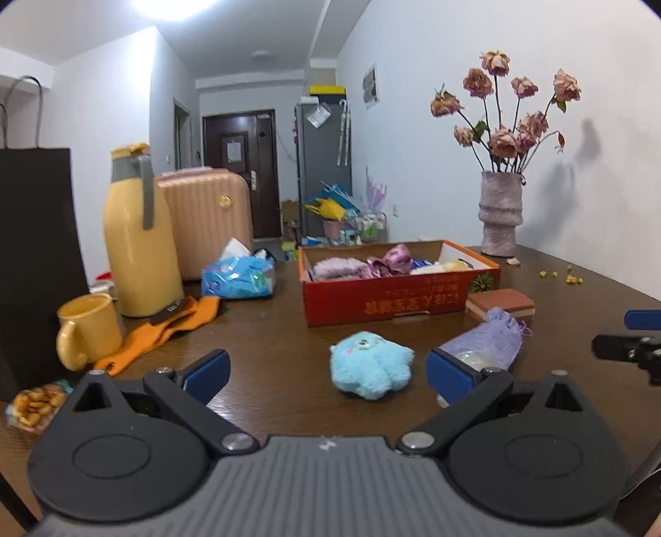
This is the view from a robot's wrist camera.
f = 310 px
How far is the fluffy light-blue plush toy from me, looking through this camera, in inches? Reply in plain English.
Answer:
Along the camera's viewing axis, the fluffy light-blue plush toy is 11.6 inches out.
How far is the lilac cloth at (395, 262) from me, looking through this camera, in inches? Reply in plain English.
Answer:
Along the camera's viewing axis, the lilac cloth at (395, 262) is 22.9 inches out.
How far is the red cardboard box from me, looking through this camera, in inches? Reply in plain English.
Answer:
Along the camera's viewing axis, the red cardboard box is 17.4 inches out.
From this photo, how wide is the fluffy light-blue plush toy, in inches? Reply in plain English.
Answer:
The real width of the fluffy light-blue plush toy is roughly 3.4 inches.
